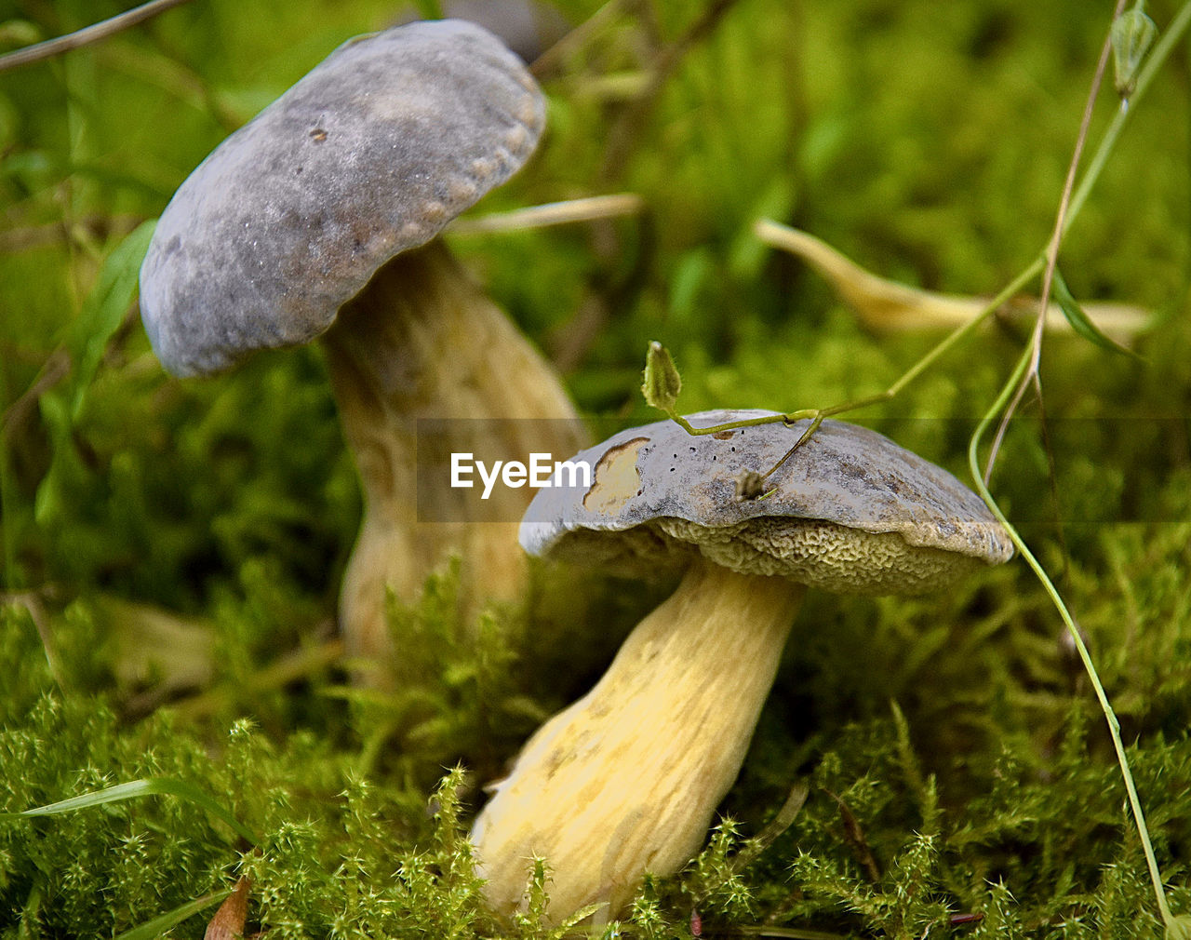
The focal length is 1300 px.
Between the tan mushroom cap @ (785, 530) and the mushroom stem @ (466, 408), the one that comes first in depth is the tan mushroom cap.
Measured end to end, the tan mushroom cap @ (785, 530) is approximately 5.4 cm.
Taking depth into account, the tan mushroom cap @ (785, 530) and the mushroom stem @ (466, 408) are 6.8 cm apart.
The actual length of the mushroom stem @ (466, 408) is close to 6.4 cm.
